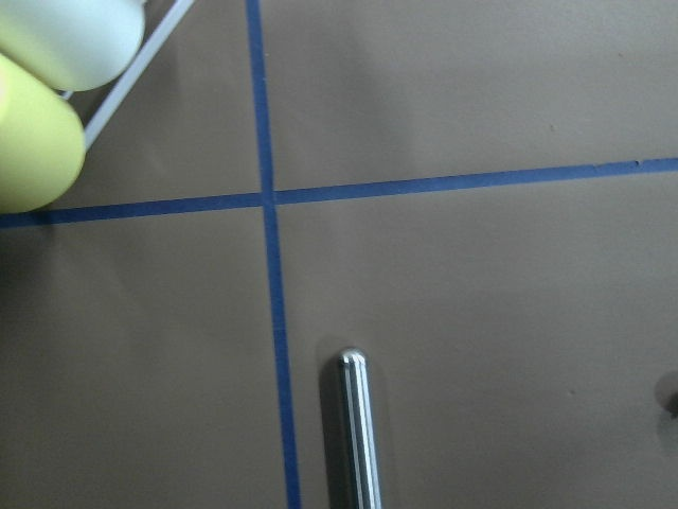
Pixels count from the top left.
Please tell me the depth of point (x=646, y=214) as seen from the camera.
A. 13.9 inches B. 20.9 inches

A. 13.9 inches

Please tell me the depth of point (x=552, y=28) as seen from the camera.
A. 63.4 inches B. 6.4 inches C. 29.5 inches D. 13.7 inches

D. 13.7 inches

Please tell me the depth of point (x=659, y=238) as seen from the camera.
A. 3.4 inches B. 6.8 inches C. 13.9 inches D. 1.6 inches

C. 13.9 inches

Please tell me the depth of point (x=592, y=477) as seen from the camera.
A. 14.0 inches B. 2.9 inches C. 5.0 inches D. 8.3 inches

A. 14.0 inches

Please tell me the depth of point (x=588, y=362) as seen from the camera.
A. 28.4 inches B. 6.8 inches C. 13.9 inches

C. 13.9 inches

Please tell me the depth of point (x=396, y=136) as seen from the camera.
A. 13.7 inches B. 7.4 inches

A. 13.7 inches

